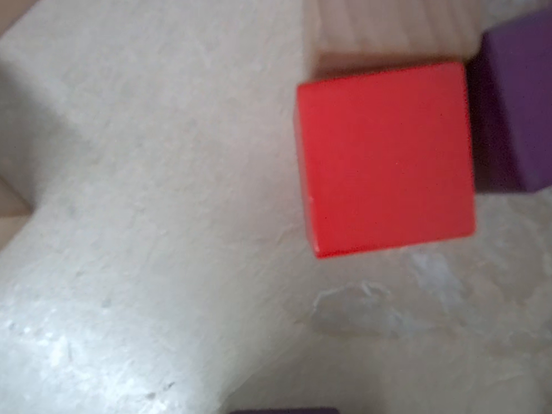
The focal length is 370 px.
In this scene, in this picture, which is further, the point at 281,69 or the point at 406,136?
the point at 281,69

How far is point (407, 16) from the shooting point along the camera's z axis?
6.7 centimetres

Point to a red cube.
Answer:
(384, 159)

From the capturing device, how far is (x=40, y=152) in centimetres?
9.9

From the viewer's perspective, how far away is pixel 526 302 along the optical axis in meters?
0.097

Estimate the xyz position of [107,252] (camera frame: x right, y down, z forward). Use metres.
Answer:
(-0.043, 0.011, 0.099)

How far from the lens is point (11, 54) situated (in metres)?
0.098

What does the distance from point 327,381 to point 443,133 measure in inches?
2.64

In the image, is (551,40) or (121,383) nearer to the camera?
(551,40)

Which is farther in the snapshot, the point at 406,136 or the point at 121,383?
the point at 121,383

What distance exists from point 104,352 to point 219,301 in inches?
1.29

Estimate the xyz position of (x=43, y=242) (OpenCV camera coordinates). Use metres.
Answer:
(-0.058, 0.009, 0.099)

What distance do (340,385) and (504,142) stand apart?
0.227 ft

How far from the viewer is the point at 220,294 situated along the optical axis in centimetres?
9.9

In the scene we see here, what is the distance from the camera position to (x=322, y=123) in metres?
0.068

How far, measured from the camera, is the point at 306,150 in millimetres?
69

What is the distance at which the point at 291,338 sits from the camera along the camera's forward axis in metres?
0.099

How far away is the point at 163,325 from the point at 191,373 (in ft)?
0.047
